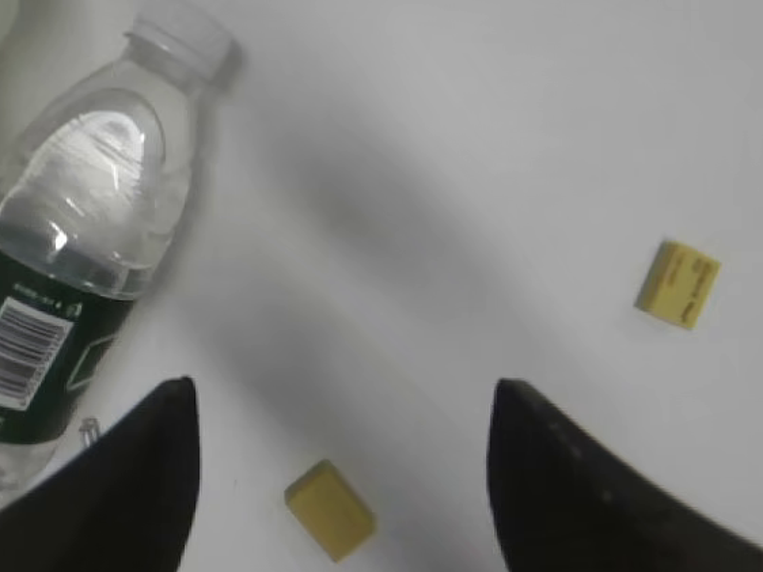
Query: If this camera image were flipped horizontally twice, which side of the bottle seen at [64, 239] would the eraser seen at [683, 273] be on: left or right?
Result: right
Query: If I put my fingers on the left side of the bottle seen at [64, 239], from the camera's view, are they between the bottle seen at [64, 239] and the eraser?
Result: no
